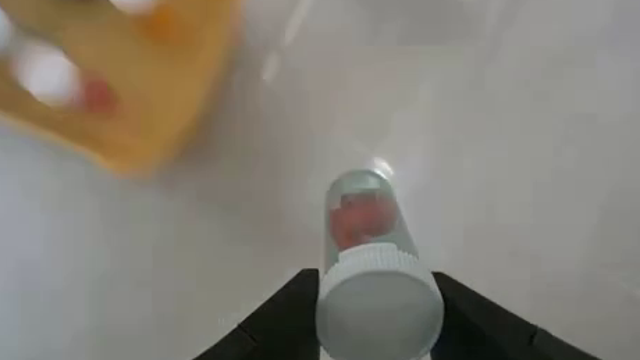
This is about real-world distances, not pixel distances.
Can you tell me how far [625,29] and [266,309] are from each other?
371 millimetres

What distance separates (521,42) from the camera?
1.069ft

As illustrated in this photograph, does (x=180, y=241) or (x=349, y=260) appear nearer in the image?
(x=349, y=260)

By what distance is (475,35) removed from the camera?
1.059 ft

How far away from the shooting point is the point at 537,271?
0.325 metres

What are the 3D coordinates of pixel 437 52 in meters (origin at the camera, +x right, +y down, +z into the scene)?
(0.083, -0.089, 0.320)

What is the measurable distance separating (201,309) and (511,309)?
0.735 ft

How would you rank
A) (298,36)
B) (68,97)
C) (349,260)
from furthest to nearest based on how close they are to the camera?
(298,36), (68,97), (349,260)

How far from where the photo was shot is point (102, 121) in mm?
296

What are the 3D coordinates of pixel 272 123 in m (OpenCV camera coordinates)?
(-0.032, -0.038, 0.309)

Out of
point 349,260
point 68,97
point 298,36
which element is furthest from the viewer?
point 298,36

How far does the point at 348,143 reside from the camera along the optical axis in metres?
0.314

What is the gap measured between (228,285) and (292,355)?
0.813 ft

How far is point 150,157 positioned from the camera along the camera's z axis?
0.758ft

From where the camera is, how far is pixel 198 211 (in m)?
0.304

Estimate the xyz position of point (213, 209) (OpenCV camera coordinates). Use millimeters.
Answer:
(-72, 20, 305)

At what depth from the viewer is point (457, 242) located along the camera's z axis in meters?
0.320

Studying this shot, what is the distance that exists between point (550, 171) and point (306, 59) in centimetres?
19.4

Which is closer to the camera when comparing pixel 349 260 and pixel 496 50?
pixel 349 260

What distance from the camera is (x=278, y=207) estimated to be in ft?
1.014

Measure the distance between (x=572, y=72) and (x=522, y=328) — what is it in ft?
1.035

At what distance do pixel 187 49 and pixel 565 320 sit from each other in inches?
13.14
